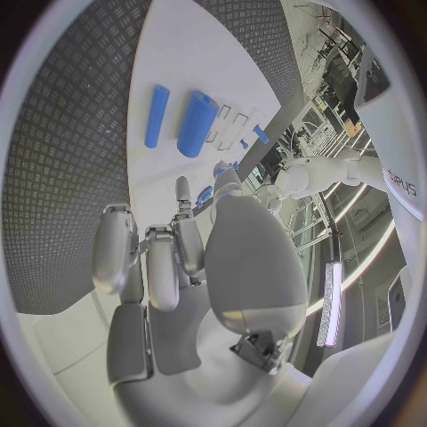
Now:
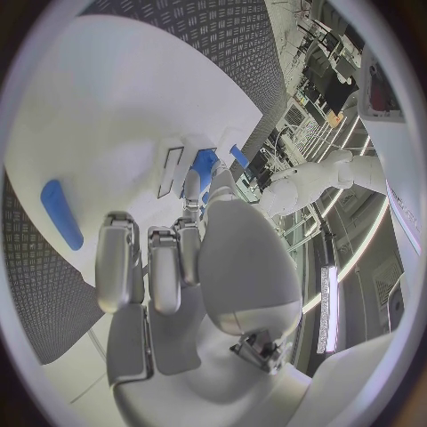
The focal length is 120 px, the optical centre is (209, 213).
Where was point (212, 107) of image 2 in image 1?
[247, 87]
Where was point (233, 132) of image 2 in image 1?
[258, 112]
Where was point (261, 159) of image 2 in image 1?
[276, 157]
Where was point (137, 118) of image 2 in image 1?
[211, 77]
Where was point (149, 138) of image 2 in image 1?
[212, 93]
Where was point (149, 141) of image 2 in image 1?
[212, 95]
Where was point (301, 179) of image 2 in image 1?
[312, 168]
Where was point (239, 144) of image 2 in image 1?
[261, 126]
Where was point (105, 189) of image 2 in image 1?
[179, 114]
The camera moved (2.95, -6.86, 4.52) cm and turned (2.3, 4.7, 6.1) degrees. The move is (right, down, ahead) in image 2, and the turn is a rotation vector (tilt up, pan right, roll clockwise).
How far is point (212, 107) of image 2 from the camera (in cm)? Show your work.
Match in image 1: (247, 87)
Lens distortion: too large to triangulate
Estimated depth ~ 11.2 cm
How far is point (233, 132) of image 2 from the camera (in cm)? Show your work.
Match in image 1: (258, 112)
Lens distortion: too large to triangulate
Estimated depth ~ 19.4 cm
